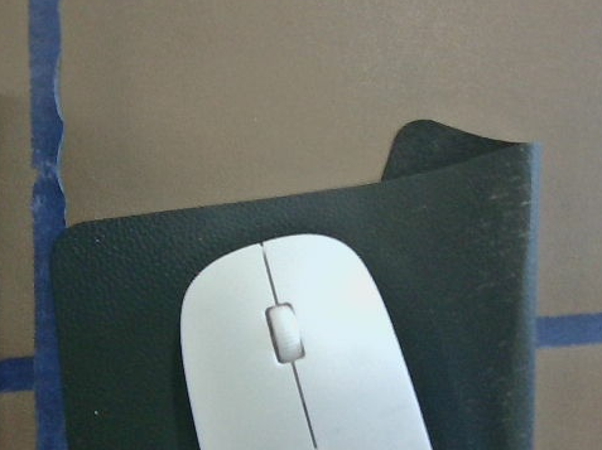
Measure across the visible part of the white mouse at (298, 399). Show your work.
Physical size: about 5.9 cm
Edges: (196, 425), (406, 373)
Apparent size = sqrt((406 - 196)^2 + (425 - 373)^2) = 216 px
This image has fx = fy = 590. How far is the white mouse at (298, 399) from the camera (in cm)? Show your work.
Distance = focal length * physical size / apparent size = 590 * 5.9 / 216 = 16.1 cm
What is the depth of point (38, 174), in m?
0.179
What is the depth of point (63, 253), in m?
0.175
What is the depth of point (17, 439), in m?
0.167
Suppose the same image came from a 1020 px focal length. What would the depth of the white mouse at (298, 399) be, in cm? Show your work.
Distance = focal length * physical size / apparent size = 1020 * 5.9 / 216 = 27.9 cm
